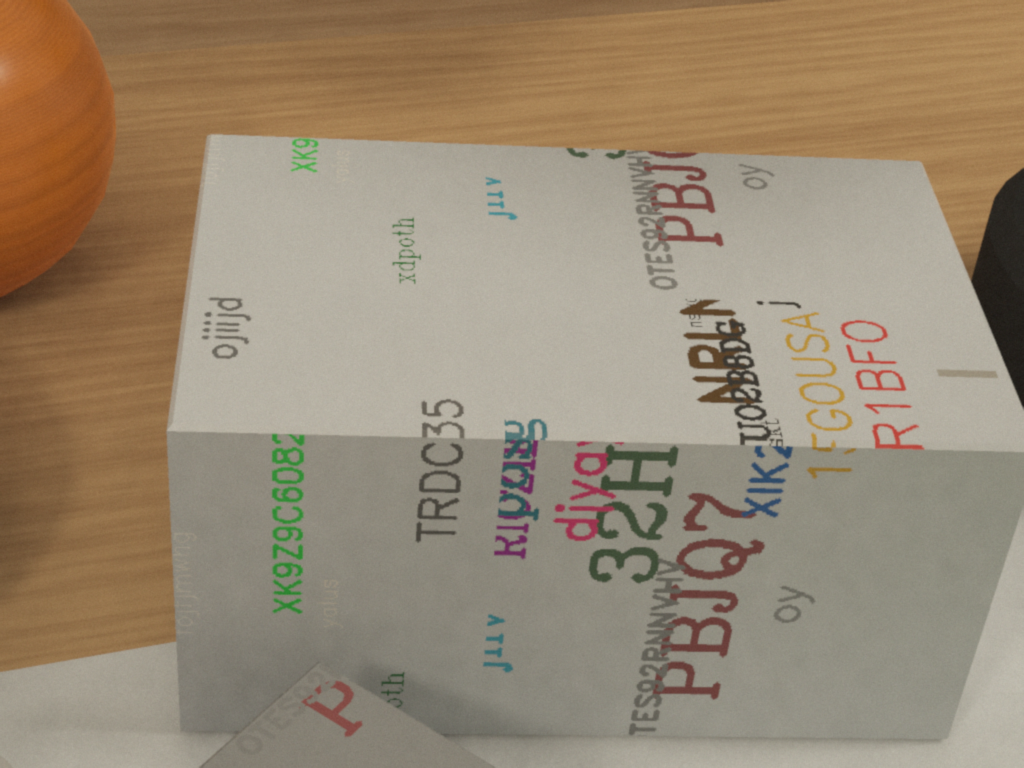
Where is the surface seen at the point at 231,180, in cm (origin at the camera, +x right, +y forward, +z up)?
(-4.7, 31.9, 3.4)

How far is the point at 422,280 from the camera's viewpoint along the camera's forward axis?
0.301 metres

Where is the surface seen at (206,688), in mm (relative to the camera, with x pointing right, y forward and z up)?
(-48, 302, -48)

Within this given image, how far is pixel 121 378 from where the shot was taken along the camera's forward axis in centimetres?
38.1

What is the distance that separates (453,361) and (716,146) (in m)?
0.199

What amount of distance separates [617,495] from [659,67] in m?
0.238

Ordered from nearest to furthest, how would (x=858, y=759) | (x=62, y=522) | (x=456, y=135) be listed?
(x=858, y=759) → (x=62, y=522) → (x=456, y=135)

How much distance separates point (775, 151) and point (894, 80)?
0.053 meters

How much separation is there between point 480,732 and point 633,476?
0.194 feet

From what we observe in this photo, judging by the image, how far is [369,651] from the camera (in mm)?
299

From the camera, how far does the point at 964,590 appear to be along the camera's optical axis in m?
0.298

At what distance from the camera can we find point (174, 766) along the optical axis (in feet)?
0.996

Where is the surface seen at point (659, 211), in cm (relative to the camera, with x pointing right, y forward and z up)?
(2.5, 32.2, 2.9)

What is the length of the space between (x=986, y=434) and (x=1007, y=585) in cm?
7.8

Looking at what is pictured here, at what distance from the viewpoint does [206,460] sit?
0.895 ft

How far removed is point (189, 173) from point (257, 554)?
176mm

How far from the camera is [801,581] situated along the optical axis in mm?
294

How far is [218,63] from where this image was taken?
1.578 ft

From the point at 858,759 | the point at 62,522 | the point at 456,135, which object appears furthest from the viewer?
the point at 456,135

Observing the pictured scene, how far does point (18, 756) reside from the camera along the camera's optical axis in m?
0.303

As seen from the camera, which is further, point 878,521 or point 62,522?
point 62,522

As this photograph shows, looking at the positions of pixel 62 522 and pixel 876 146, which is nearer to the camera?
pixel 62 522
